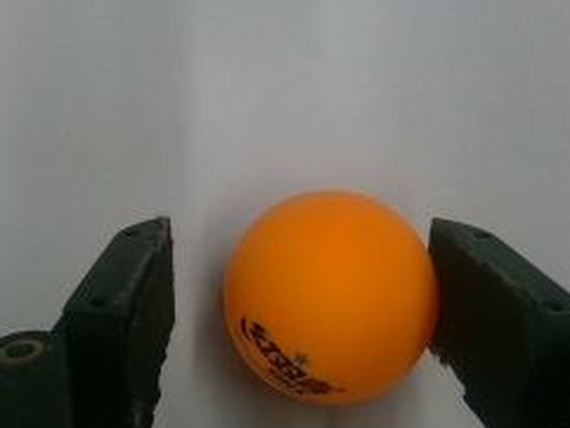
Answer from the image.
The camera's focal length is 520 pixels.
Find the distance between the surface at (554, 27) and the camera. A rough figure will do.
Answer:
approximately 14 centimeters
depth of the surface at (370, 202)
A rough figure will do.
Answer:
approximately 8 centimeters
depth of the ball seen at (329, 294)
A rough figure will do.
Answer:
approximately 8 centimeters
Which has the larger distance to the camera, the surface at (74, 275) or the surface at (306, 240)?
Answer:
the surface at (74, 275)
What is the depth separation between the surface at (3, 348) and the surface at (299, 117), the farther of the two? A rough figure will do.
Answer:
approximately 7 centimeters
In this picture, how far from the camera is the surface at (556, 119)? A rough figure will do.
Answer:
approximately 13 centimeters
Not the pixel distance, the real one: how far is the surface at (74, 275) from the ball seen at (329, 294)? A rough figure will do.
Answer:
approximately 7 centimeters
